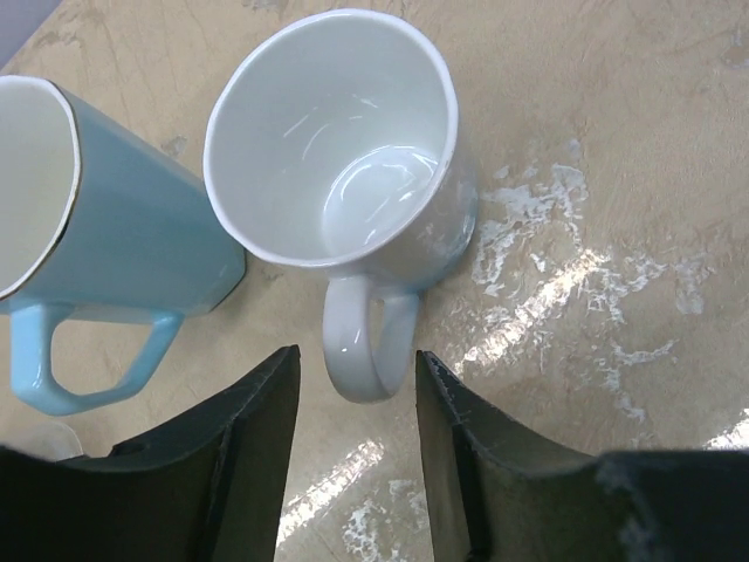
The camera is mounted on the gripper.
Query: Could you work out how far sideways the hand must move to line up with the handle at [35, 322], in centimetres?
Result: Something like 10.6 centimetres to the left.
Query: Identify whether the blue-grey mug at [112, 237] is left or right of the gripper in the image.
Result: Left, I think.
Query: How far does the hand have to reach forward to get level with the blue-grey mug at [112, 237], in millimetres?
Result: Close to 35 millimetres.
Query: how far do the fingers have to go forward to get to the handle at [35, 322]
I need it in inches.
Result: 0.4 inches more.
